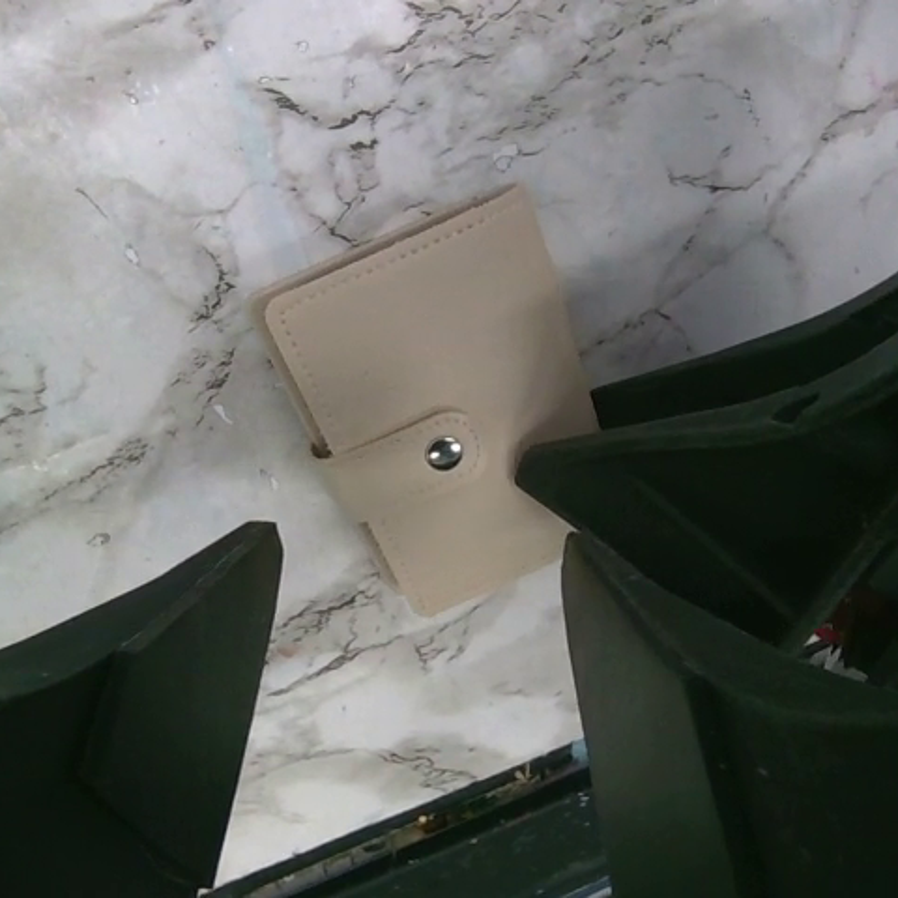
<question>What width must the gripper clear to close on the card holder at pixel (425, 350)?</question>
<answer>7.7 centimeters.</answer>
<question>What is the distance between the camera and the card holder at pixel (425, 350)?</question>
<answer>19.1 centimeters.</answer>
